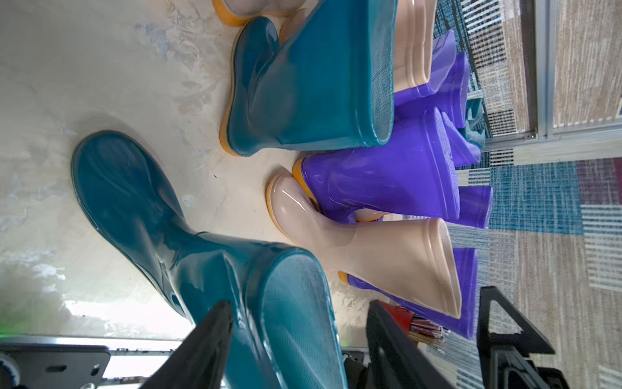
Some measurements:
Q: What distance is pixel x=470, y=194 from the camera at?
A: 23.2 inches
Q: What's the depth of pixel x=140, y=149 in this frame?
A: 10.8 inches
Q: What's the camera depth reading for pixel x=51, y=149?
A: 9.3 inches
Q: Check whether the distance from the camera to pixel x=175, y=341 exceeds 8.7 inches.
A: yes
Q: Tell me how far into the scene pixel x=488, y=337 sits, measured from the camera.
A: 9.9 inches
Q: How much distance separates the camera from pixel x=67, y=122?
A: 9.6 inches
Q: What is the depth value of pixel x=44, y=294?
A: 9.0 inches
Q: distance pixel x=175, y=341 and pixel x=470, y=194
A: 28.4 inches
